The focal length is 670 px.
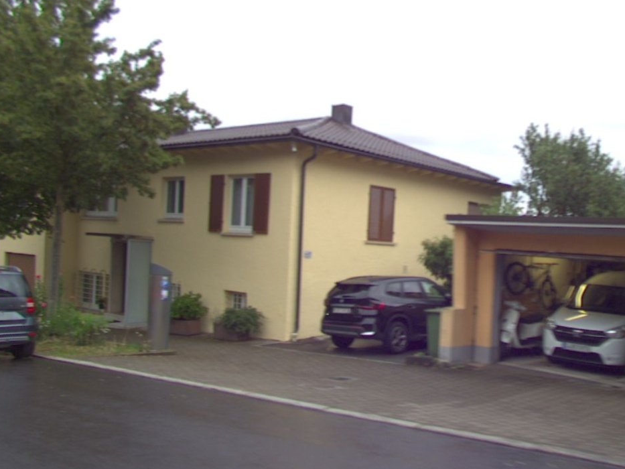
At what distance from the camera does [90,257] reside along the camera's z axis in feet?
77.0

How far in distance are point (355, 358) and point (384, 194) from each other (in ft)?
22.0

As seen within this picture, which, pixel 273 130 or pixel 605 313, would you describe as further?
pixel 273 130

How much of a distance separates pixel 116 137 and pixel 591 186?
1384 cm

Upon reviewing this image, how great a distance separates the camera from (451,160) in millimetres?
22133

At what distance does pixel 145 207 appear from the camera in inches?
834

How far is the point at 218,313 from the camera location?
18.2 m

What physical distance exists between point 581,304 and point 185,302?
10604 mm

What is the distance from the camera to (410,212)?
1994cm

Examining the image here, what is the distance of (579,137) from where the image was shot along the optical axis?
2105 cm

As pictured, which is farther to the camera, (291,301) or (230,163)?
(230,163)

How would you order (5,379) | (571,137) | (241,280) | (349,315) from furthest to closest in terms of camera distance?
(571,137)
(241,280)
(349,315)
(5,379)

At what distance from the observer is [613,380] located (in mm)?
10715

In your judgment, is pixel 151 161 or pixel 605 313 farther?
pixel 151 161

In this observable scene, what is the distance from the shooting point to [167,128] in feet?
51.2

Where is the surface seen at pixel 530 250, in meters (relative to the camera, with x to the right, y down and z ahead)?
(3.95, 0.27, 11.73)

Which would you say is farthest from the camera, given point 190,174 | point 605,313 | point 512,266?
point 190,174

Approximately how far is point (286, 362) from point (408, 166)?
27.5 ft

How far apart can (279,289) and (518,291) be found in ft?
19.9

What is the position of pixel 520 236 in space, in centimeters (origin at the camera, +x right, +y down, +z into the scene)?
(376, 2, 1168)

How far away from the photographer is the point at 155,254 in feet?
68.0

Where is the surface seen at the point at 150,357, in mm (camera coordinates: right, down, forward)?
(-3165, 2390, 13833)

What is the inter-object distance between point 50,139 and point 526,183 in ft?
49.1
